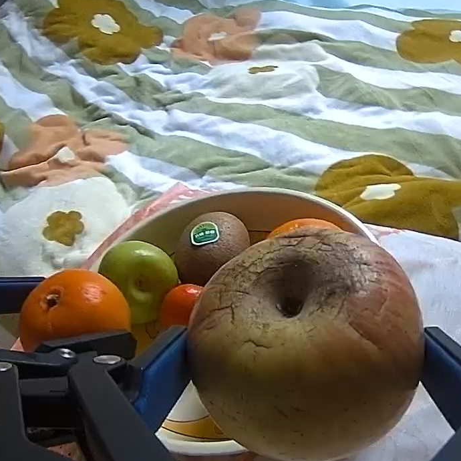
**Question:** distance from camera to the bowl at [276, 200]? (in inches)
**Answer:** Approx. 13.8 in.

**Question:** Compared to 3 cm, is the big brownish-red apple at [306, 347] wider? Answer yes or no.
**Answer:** Yes.

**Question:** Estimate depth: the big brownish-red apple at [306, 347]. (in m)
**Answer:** Approx. 0.108 m.

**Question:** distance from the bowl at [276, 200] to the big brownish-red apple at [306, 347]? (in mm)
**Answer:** Approx. 246 mm.

